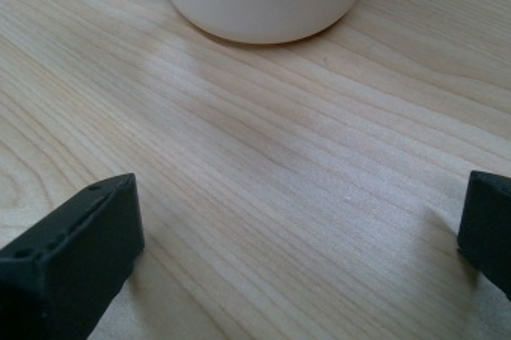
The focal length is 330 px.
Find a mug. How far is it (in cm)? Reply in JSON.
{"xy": [252, 11], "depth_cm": 11.3}
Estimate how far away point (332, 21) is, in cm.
12.6
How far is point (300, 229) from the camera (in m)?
0.097
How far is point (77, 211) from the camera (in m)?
0.063
